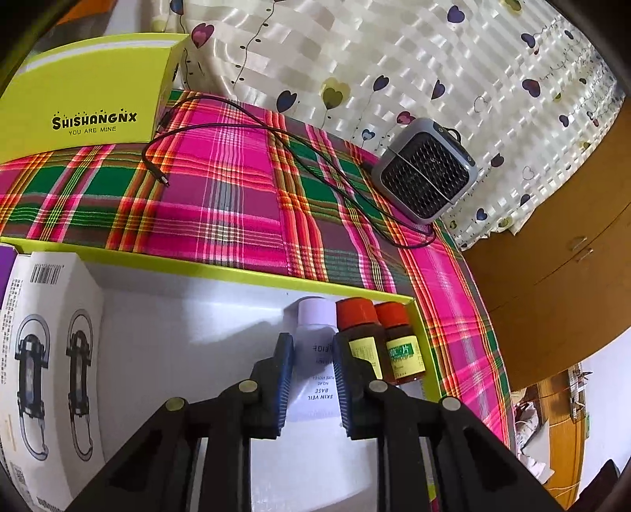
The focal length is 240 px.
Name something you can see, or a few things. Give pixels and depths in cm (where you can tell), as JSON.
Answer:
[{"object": "pale lilac tube", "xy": [316, 355], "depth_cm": 12.5}, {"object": "white printed carton", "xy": [47, 355]}, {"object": "thin black cable", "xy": [269, 129]}, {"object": "closed lime-yellow cardboard box", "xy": [83, 94]}]

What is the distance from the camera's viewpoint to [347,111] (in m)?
0.447

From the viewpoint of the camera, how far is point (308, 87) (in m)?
0.365

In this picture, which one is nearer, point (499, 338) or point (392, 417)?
point (392, 417)

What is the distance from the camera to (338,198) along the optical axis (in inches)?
9.96

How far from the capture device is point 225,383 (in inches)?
4.28

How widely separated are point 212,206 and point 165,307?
0.288ft

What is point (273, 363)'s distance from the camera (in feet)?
0.303

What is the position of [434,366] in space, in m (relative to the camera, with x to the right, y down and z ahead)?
(0.086, 0.063, 0.147)

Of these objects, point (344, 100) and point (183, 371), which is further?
point (344, 100)

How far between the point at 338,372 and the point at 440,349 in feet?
0.563

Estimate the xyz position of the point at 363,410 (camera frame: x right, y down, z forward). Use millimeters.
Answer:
(17, 45, 71)

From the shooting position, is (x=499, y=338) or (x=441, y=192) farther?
(x=499, y=338)

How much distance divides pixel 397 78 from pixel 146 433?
61.1 cm

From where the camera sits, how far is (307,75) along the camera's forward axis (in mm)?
331

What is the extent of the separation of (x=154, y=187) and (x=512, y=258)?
1.167 meters

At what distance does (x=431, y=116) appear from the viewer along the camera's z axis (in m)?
0.479

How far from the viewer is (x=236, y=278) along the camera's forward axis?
0.114 m
